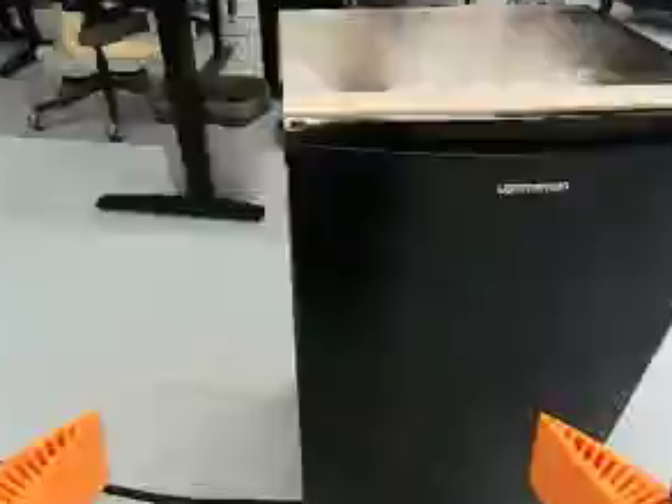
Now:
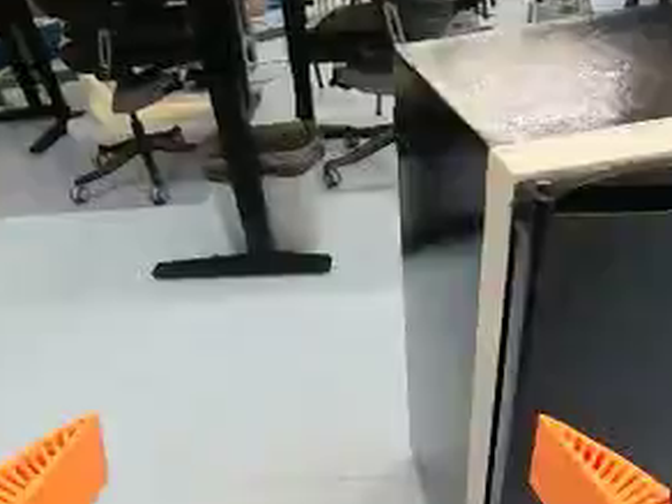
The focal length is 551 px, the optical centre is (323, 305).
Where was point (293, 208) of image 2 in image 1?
[233, 158]
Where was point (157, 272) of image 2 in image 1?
[101, 204]
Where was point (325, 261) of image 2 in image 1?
[258, 211]
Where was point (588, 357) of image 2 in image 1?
[349, 263]
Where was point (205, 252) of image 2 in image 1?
[150, 190]
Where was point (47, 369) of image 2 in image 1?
out of view
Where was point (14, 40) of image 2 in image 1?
out of view
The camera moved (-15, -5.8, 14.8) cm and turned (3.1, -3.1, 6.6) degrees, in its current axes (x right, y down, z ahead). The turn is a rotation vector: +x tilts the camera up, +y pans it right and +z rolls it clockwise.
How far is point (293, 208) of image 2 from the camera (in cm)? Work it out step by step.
Same point in image 1: (233, 158)
Lens distortion: small
Corrected for the turn = (233, 158) rotated by (-3.1, 3.1, -6.6) degrees = (250, 200)
Shift in x = 250 - 293 = -43 px
Pixels from centre = 250 - 323 = -73 px
Depth = (focal length * move right - pixels from centre * move ahead) / shift = (551 * (-15) - (-73) * 14.8) / (-43) = (-8265 - (-1080.4)) / (-43) = -7184.6 / (-43) = 167.1 cm
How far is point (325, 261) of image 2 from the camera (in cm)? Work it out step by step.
Same point in image 1: (258, 211)
Lens distortion: small
Corrected for the turn = (258, 211) rotated by (-3.1, 3.1, -6.6) degrees = (280, 248)
Shift in x = 280 - 325 = -45 px
Pixels from centre = 280 - 323 = -43 px
Depth = (focal length * move right - pixels from centre * move ahead) / shift = (551 * (-15) - (-43) * 14.8) / (-45) = (-8265 - (-636.4)) / (-45) = -7628.6 / (-45) = 169.5 cm
